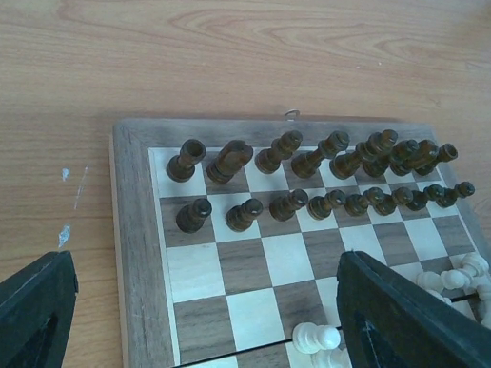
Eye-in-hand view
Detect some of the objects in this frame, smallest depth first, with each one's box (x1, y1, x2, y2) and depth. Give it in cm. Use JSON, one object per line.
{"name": "white chess piece", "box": [292, 322, 341, 354], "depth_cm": 19.8}
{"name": "dark brown chess piece", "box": [176, 198, 212, 234], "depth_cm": 20.4}
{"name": "dark brown chess piece", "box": [206, 140, 253, 184], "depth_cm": 21.2}
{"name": "dark brown chess piece", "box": [226, 198, 263, 232], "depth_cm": 21.7}
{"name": "dark brown chess piece", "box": [167, 139, 206, 183], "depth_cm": 22.0}
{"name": "dark brown chess piece", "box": [269, 189, 309, 222], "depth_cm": 23.2}
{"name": "dark brown chess piece", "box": [307, 189, 345, 221], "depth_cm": 24.5}
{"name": "dark brown chess piece", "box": [255, 130, 303, 174], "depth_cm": 24.6}
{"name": "dark brown chess piece", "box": [374, 186, 413, 216], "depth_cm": 25.3}
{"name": "dark brown chess piece", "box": [291, 131, 349, 179], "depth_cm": 25.7}
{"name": "dark brown chess piece", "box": [344, 187, 384, 217], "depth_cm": 25.7}
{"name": "dark brown chess piece", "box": [363, 140, 419, 178], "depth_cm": 26.0}
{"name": "dark brown chess piece", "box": [406, 184, 444, 211], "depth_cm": 26.6}
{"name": "dark brown chess piece", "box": [330, 129, 398, 180], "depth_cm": 26.7}
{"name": "dark brown chess piece", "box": [390, 140, 439, 176], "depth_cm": 27.1}
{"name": "dark brown chess piece", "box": [436, 182, 475, 207], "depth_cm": 27.9}
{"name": "dark brown chess piece", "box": [415, 144, 458, 176], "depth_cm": 28.3}

